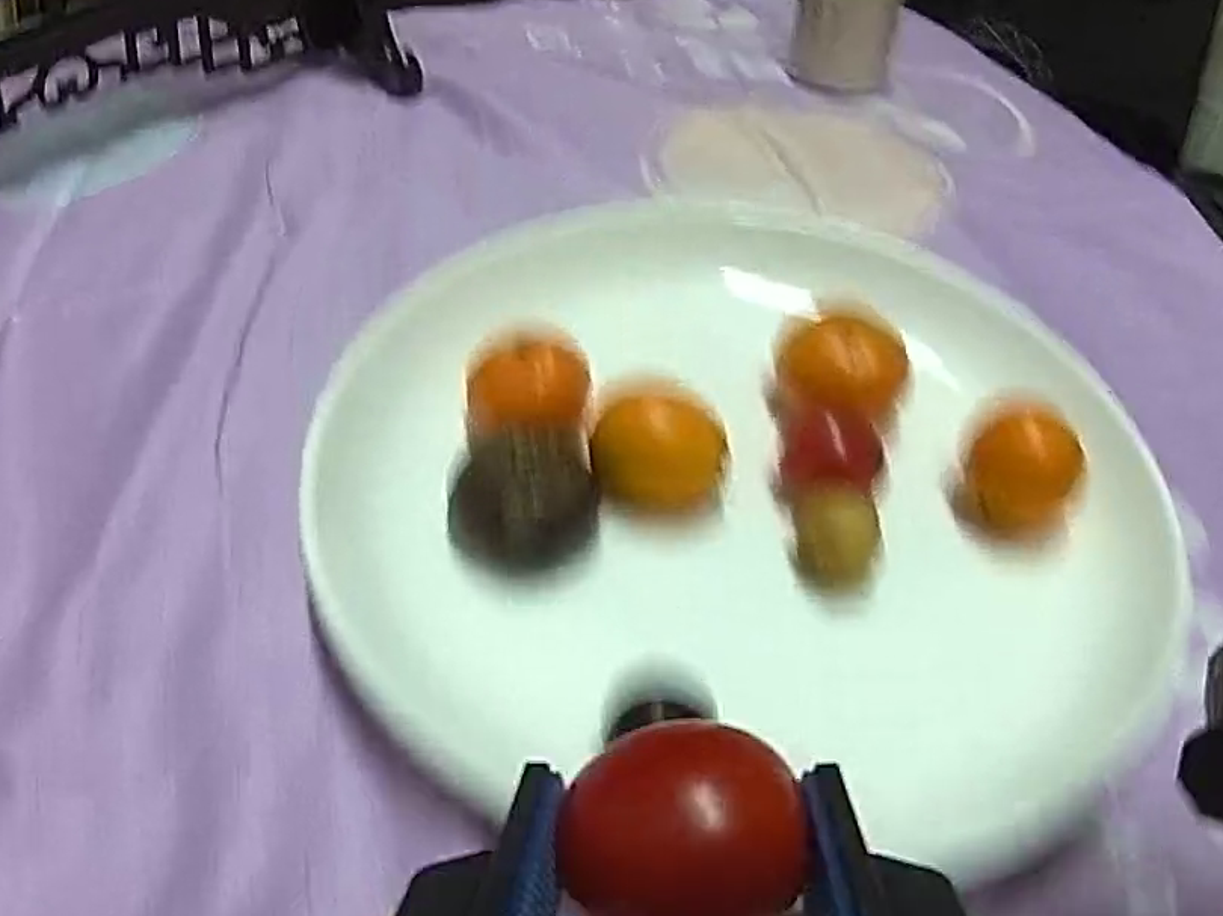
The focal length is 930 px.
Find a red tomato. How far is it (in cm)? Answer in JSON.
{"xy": [680, 830], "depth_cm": 10.3}
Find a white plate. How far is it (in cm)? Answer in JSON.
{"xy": [974, 693], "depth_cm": 24.0}
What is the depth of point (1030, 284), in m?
0.387
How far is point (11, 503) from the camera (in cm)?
25.0
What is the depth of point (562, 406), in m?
0.264
